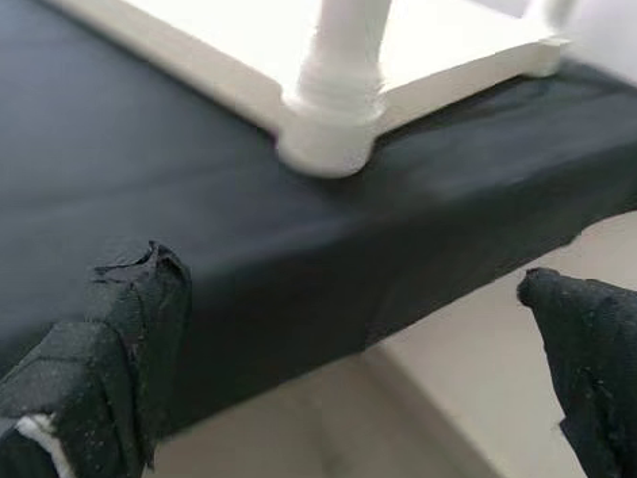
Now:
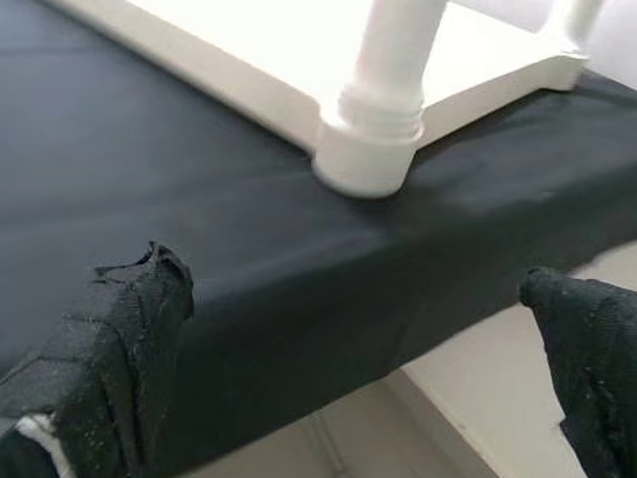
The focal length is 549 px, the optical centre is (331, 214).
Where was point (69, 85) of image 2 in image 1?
[51, 76]
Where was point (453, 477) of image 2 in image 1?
[445, 463]
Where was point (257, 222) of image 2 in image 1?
[226, 204]
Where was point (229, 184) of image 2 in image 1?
[201, 168]
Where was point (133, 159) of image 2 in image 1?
[109, 144]
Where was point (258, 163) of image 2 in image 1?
[231, 148]
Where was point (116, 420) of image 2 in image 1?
on the gripper
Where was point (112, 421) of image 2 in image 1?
on the gripper
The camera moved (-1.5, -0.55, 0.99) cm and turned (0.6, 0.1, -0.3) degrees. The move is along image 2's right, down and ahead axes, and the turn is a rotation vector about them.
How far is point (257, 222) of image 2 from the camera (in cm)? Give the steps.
In image 1: (226, 204)
Lens distortion: small
Without the rotation = (226, 204) rotated by (-0.6, -0.1, 0.3) degrees = (225, 209)
Disparity in x = 225 - 257 = -32 px
Pixels from centre = 225 - 331 = -106 px
Depth = (focal length * move right - pixels from centre * move ahead) / disparity = (549 * (-1.5) - (-106) * 0.99) / (-32) = (-823.5 - (-104.94)) / (-32) = -718.56 / (-32) = 22.5 cm
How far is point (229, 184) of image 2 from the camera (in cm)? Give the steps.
In image 1: (201, 168)
Lens distortion: small
Without the rotation = (201, 168) rotated by (-0.6, -0.1, 0.3) degrees = (200, 173)
Disparity in x = 200 - 229 = -29 px
Pixels from centre = 200 - 331 = -131 px
Depth = (focal length * move right - pixels from centre * move ahead) / disparity = (549 * (-1.5) - (-131) * 0.99) / (-29) = (-823.5 - (-129.69)) / (-29) = -693.81 / (-29) = 23.9 cm
